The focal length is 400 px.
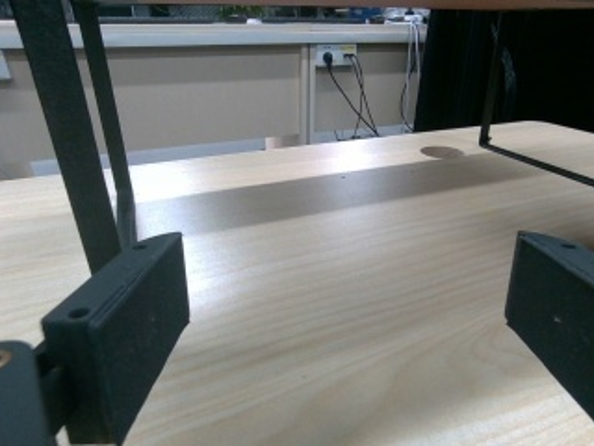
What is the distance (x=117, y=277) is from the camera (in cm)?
7.6

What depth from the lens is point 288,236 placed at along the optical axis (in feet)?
1.137

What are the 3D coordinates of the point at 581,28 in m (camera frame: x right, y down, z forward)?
(0.733, -0.499, 0.997)

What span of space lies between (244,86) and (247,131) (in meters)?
0.152

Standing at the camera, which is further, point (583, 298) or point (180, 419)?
point (180, 419)

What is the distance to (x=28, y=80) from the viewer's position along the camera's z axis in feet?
3.712

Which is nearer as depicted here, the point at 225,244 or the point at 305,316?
the point at 305,316

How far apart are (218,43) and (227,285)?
45.68 inches

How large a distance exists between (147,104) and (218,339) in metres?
1.200

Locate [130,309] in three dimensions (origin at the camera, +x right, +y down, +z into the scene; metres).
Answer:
(-0.029, 0.015, 0.073)

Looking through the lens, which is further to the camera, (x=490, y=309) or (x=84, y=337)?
(x=490, y=309)

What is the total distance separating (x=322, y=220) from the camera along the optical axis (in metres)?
0.375

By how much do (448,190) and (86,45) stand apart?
382 mm

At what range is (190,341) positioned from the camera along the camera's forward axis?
0.772ft

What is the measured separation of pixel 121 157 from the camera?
0.423 meters

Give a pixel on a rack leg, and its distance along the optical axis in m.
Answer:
(71, 140), 0.181 m

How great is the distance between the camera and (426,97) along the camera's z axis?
155.9cm

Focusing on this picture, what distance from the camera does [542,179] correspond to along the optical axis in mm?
465
